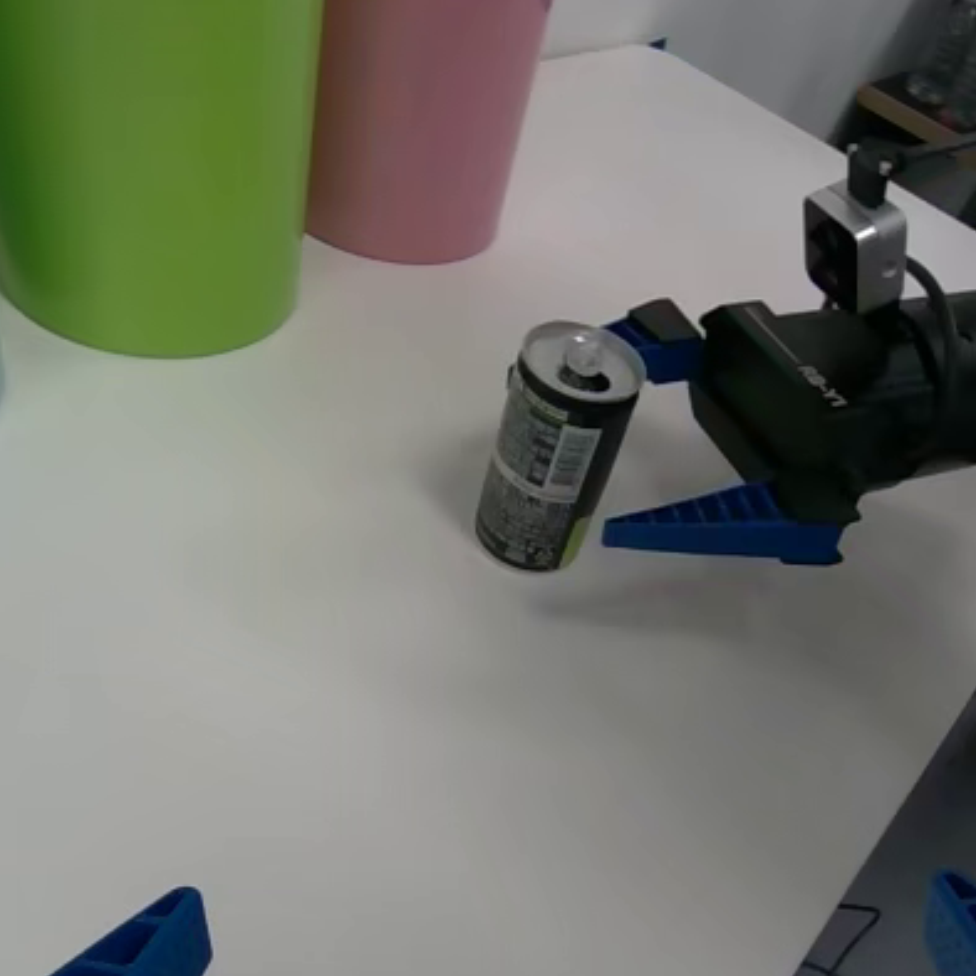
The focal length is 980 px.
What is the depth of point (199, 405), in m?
0.467
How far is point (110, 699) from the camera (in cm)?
35.7
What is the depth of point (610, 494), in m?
0.505
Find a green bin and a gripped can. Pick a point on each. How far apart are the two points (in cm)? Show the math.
Green bin: at (152, 50), depth ≈ 37.5 cm
Gripped can: at (568, 409), depth ≈ 38.6 cm
Offset in the image plane ≈ 21.3 cm
Depth offset = 38.6 − 37.5 = 1.1 cm
Straight-line distance = √(offset in the image plane² + depth offset²) = √(21.3² + 1.1²) = 21.3 cm
